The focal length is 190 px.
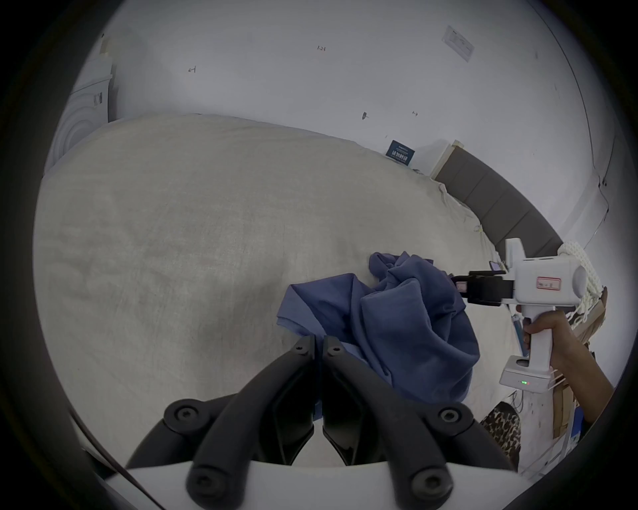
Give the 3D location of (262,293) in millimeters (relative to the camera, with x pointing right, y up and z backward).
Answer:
(-65, -43, -206)

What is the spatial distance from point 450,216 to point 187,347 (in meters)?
0.845

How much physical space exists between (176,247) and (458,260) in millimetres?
608

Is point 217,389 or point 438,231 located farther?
point 438,231

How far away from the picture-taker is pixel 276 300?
20.8 cm

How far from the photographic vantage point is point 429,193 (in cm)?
71.7

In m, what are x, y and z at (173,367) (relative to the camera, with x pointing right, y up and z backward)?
(-0.137, -0.105, -0.121)

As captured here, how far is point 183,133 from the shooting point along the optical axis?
0.417m

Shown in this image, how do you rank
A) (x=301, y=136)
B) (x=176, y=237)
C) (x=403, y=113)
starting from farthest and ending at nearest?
(x=403, y=113) > (x=301, y=136) > (x=176, y=237)

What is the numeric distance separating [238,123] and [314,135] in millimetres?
347

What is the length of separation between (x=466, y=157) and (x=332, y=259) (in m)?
1.108

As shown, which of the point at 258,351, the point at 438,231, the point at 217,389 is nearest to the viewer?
the point at 217,389

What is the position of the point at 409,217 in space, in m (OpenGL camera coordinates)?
(0.244, 0.103, -0.466)

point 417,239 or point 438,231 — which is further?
point 438,231

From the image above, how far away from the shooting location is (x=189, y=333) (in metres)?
0.148

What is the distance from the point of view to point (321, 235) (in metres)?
0.300

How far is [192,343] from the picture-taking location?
143mm

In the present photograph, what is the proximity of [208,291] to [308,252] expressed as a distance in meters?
0.145

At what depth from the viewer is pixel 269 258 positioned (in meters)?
0.239

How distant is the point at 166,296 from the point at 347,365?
0.650ft

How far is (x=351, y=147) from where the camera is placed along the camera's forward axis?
2.632 ft

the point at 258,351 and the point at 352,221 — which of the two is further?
the point at 352,221

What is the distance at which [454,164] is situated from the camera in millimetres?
848
